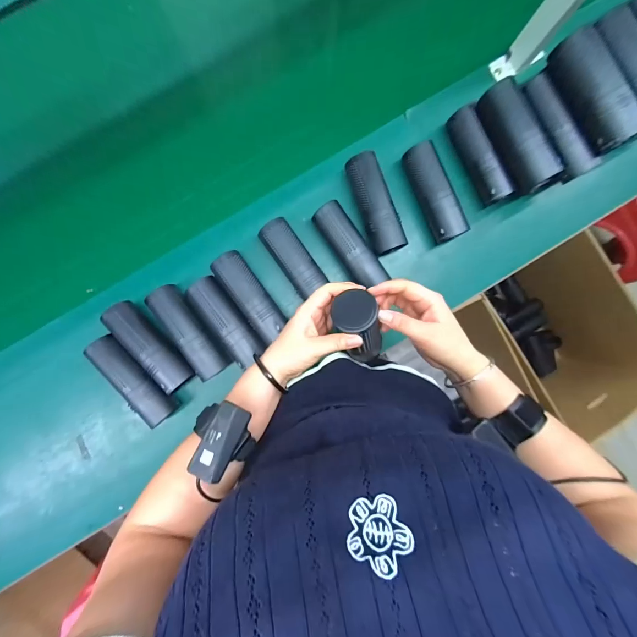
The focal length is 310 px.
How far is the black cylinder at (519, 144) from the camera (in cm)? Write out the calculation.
Edge pixels: (492, 86), (545, 186)
Real size ≈ 17.4 cm
Apparent size = sqrt((545 - 492)^2 + (186 - 86)^2) = 113 px
Depth = focal length * real size / apparent size = 310 * 17.4 / 113 = 47.7 cm
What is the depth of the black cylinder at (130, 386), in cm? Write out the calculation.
Edge pixels: (92, 342), (166, 418)
Real size ≈ 17.4 cm
Apparent size = sqrt((166 - 92)^2 + (418 - 342)^2) = 106 px
Depth = focal length * real size / apparent size = 310 * 17.4 / 106 = 50.9 cm
